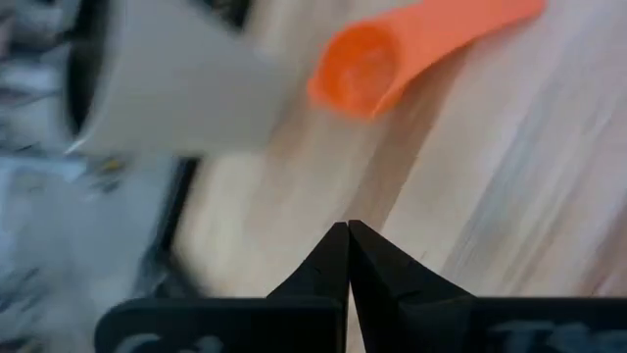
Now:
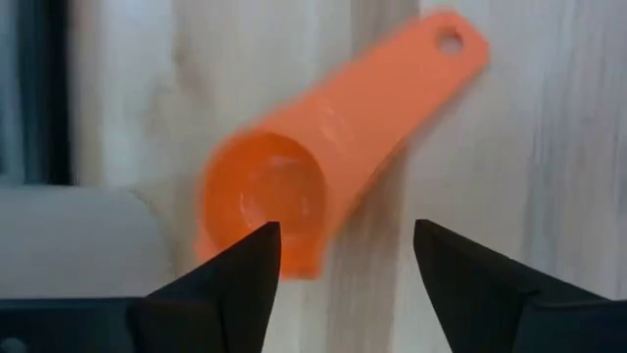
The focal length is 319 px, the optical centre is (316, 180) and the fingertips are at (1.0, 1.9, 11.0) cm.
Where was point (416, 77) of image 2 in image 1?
[486, 7]
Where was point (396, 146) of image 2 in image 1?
[459, 47]
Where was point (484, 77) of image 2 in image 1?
[534, 24]
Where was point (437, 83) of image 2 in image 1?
[498, 14]
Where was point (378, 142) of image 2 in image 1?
[445, 38]
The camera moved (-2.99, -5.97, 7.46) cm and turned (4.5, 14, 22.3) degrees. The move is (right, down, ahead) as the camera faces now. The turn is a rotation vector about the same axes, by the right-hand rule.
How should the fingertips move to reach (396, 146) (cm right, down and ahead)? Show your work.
In image 1: (459, 47)
Lens distortion: small
With the camera's turn undone = (459, 47) rotated by (-4.5, -14, -22.3) degrees = (322, 55)
Shift in y = 55 - 146 = -91 px
Pixels from centre = 55 - 180 = -125 px
Depth = (focal length * move down - pixels from centre * move ahead) / shift = (319 * (-5.97) - (-125) * 7.46) / (-91) = (-1904.43 - (-932.5)) / (-91) = -971.93 / (-91) = 10.7 cm
Right of the camera = (x - centre x) * depth / focal length = (396 - 316) * 10.7 / 319 = 2.7 cm
Down from the camera = (y - centre y) * depth / focal length = (146 - 180) * 10.7 / 319 = -1.1 cm
Offset = (right, down, depth) - fingertips = (2.7, -1.1, 10.7) - (1.0, 1.9, 11.0) = (1.7, -3.0, -0.3) cm
If I closed now, would that point be between the fingertips? no
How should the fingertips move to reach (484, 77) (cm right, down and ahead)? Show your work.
In image 1: (534, 24)
Lens distortion: small
With the camera's turn undone = (534, 24) rotated by (-4.5, -14, -22.3) degrees = (372, 20)
Shift in x = 372 - 484 = -112 px
Pixels from centre = 372 - 316 = 56 px
Depth = (focal length * move right - pixels from centre * move ahead) / shift = (319 * (-2.99) - 56 * 7.46) / (-112) = (-953.81 - 417.76) / (-112) = -1371.57 / (-112) = 12.2 cm
Right of the camera = (x - centre x) * depth / focal length = (484 - 316) * 12.2 / 319 = 6.4 cm
Down from the camera = (y - centre y) * depth / focal length = (77 - 180) * 12.2 / 319 = -3.9 cm
Offset = (right, down, depth) - fingertips = (6.4, -3.9, 12.2) - (1.0, 1.9, 11.0) = (5.4, -5.8, 1.2) cm
If I closed now, would that point be between the fingertips? no
